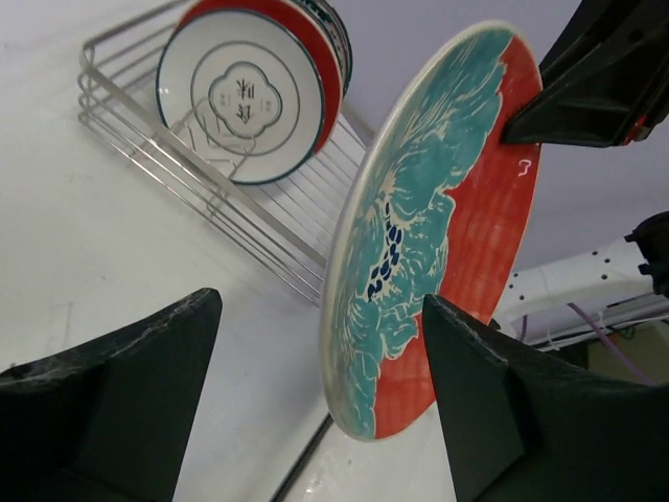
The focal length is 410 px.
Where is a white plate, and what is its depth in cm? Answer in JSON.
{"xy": [233, 67], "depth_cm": 47.3}
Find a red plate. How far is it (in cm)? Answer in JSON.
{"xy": [291, 20], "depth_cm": 43.9}
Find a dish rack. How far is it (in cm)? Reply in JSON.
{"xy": [300, 222], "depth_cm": 62.1}
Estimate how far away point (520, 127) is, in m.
0.235
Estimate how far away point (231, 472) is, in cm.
40.1
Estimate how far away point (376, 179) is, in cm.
14.8
